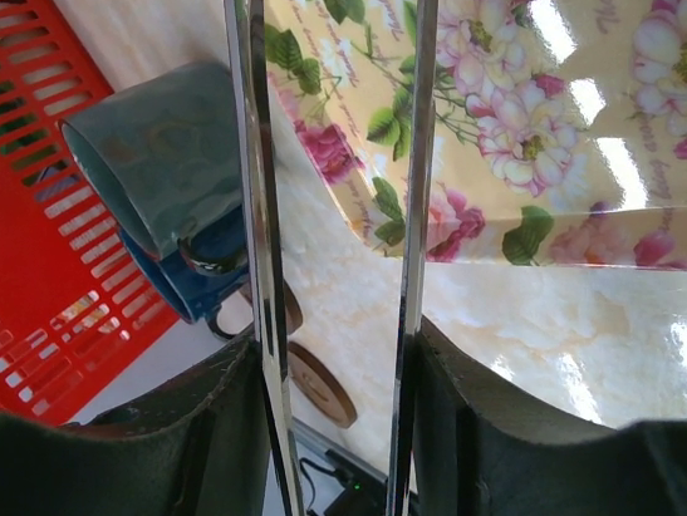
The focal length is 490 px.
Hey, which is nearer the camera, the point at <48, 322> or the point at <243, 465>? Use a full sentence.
Of the point at <48, 322> and the point at <243, 465>, the shallower in depth is the point at <243, 465>.
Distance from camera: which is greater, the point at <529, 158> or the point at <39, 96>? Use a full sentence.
Of the point at <529, 158> and the point at <39, 96>, the more distant from the viewpoint is the point at <39, 96>.
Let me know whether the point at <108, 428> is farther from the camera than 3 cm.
Yes
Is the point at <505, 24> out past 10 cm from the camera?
Yes
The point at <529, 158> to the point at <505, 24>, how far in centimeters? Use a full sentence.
distance from the point at <529, 158> to the point at <505, 24> is roughly 4.3 cm
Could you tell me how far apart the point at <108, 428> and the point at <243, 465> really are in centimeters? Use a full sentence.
The vector from the point at <108, 428> to the point at <243, 465> has a length of 3.2 cm.
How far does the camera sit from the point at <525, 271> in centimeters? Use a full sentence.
From where the picture was taken, the point at <525, 271> is about 19.7 cm away.
